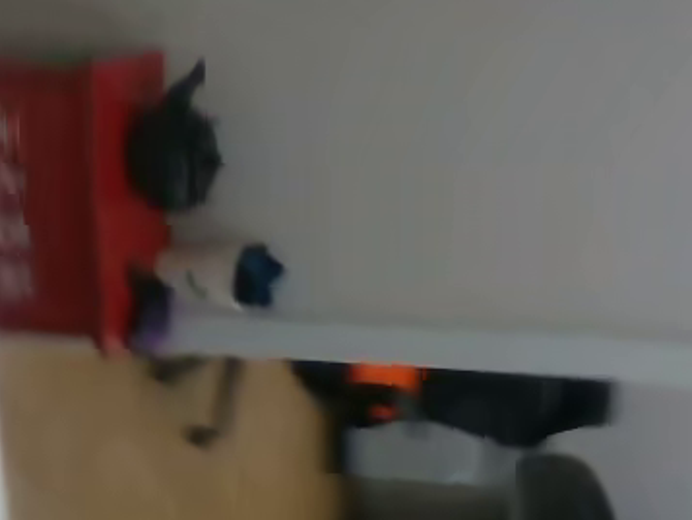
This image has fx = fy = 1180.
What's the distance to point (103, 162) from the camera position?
139.4 centimeters
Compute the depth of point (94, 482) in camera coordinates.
271.4 centimeters
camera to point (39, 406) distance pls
242.9 centimeters
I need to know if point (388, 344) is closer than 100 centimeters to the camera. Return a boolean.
false
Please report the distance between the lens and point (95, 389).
269.0 centimeters
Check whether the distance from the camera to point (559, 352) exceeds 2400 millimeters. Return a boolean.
false
